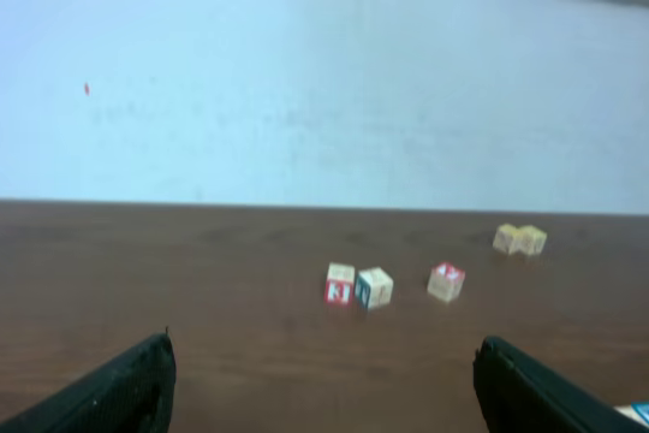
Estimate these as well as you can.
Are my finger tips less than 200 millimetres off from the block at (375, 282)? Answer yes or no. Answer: No.
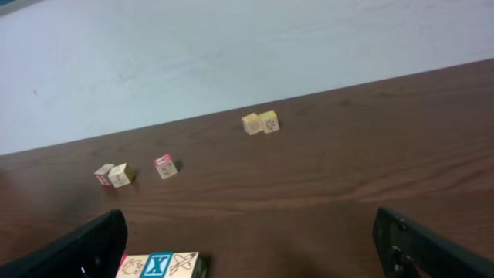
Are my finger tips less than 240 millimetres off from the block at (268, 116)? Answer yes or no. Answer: No.
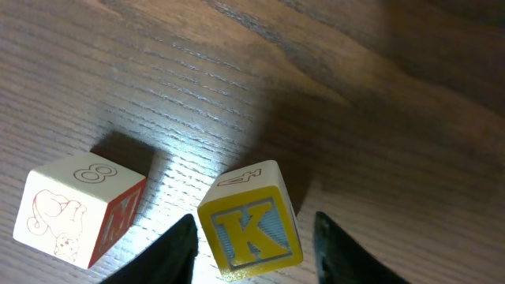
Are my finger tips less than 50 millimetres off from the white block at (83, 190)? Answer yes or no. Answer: No.
